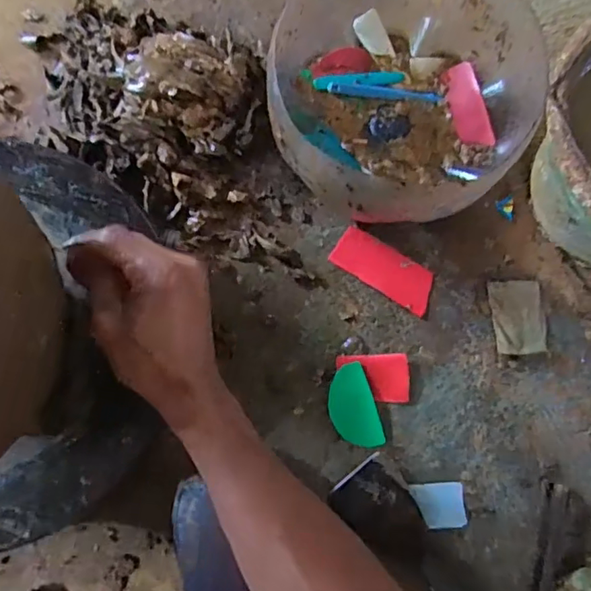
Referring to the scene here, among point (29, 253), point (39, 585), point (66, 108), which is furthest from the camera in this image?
point (66, 108)

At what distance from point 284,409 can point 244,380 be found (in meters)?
0.049

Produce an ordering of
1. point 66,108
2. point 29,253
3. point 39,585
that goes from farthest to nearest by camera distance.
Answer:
1. point 66,108
2. point 39,585
3. point 29,253

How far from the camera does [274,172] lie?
58.1cm

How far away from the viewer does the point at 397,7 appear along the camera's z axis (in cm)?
58.3

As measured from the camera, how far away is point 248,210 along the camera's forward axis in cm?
56.6

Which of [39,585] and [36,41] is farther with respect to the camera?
[36,41]

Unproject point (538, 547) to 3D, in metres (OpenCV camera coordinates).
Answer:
(0.231, 0.240, 0.511)

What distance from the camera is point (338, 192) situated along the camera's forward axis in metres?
0.476

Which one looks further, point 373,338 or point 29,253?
point 373,338

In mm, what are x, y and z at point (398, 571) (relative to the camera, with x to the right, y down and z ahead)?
(95, 252, 492)

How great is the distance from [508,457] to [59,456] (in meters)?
0.414

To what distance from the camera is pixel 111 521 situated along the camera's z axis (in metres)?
0.514

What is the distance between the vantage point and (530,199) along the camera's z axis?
0.580 meters

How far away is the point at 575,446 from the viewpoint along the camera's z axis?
53.6 cm

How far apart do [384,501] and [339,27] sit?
19.06 inches

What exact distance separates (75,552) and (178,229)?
12.89 inches

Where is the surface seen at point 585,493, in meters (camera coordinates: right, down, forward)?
(0.285, 0.194, 0.528)

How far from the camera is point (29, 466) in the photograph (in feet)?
1.424

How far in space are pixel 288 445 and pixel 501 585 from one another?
238 mm

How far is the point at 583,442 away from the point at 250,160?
0.447 meters

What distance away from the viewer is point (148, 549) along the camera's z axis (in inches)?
20.10
